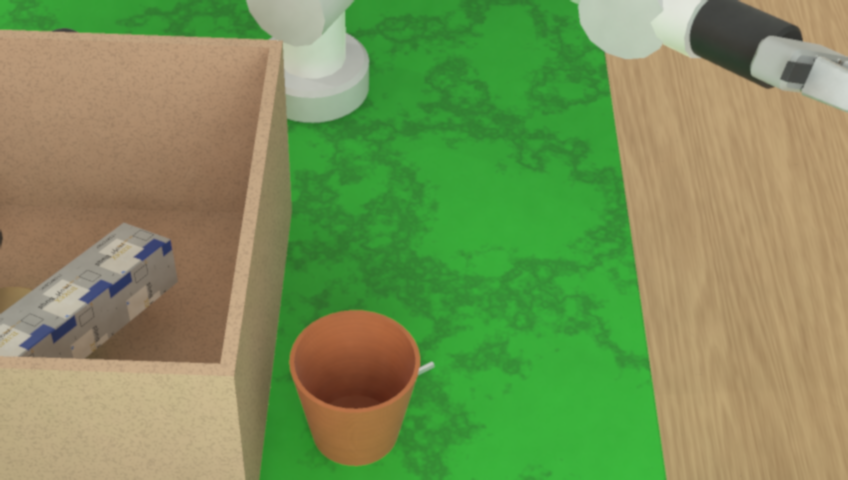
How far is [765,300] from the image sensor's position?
2.04 meters

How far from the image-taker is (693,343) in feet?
6.48

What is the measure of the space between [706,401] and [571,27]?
81.9cm

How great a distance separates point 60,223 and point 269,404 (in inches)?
9.60

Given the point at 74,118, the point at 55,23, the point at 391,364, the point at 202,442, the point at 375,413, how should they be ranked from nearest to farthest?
1. the point at 202,442
2. the point at 375,413
3. the point at 391,364
4. the point at 74,118
5. the point at 55,23

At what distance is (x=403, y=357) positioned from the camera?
901 millimetres

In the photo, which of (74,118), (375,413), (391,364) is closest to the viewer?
(375,413)

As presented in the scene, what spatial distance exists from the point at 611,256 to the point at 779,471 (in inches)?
35.19

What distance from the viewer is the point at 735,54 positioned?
99.6 centimetres

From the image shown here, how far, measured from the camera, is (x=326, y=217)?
1072 millimetres

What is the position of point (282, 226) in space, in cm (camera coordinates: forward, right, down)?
(100.2, -10.5, -1.0)

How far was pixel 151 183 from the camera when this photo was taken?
104.6 cm

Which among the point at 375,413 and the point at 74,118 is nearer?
the point at 375,413

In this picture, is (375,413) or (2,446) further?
(375,413)

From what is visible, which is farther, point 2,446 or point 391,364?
point 391,364

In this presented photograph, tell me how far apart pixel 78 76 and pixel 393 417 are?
1.117 feet

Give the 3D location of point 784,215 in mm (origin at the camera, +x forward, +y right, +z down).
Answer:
(2167, 580, -39)

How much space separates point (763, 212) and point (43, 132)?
1429 mm

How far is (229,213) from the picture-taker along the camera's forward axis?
1.07 meters

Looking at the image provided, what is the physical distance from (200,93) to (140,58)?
5.0 cm

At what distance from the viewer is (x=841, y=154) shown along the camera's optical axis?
2.27 metres

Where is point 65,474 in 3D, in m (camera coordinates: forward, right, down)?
(0.819, -0.218, 0.143)

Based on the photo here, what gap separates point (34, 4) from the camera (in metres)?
1.25
